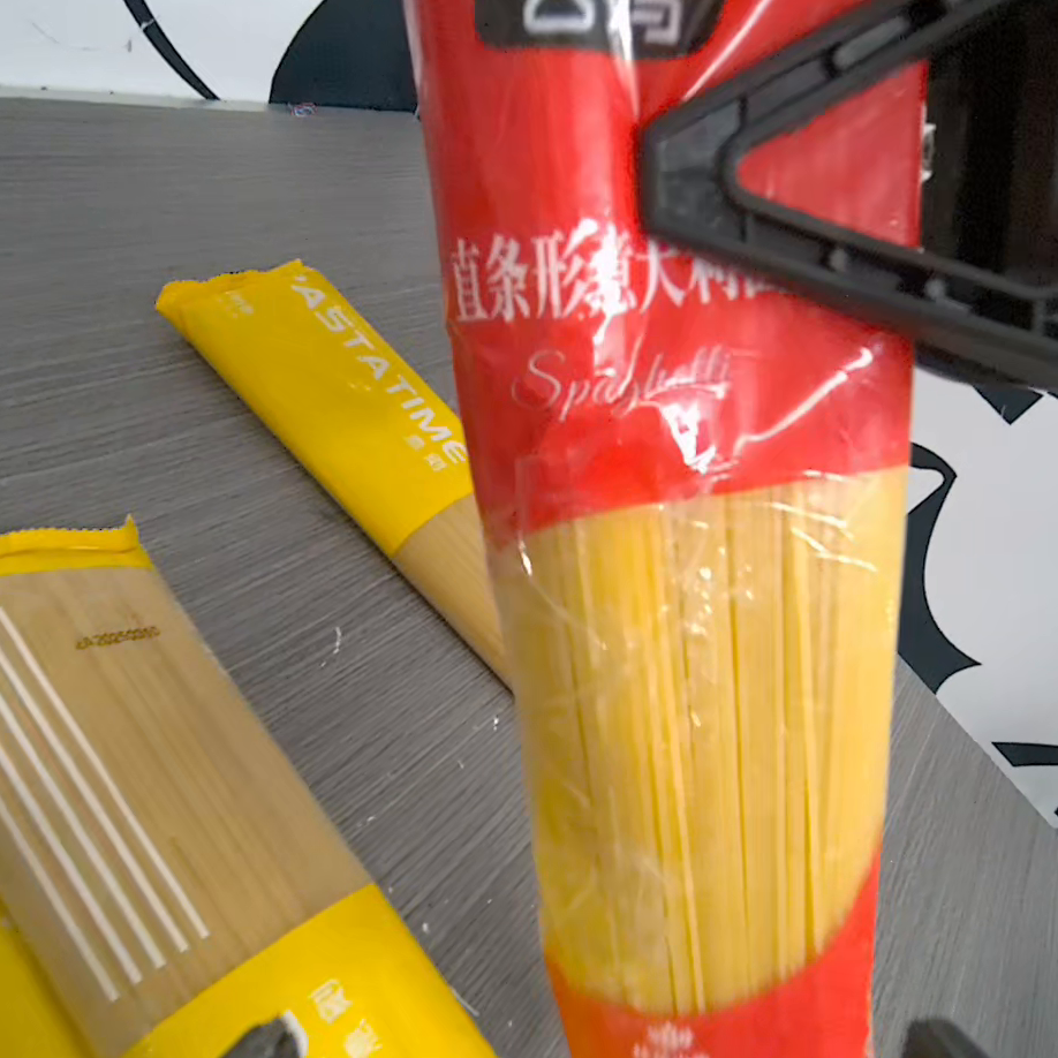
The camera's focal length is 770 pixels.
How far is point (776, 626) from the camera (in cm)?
14.5
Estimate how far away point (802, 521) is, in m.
0.139
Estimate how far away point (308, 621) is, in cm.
31.2
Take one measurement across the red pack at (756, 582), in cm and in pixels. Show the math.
Actual span ~ 7.7 cm
Edge pixels: (496, 590), (899, 579)
Span in the image = sqrt((899 - 496)**2 + (590 - 579)**2) = 403 px
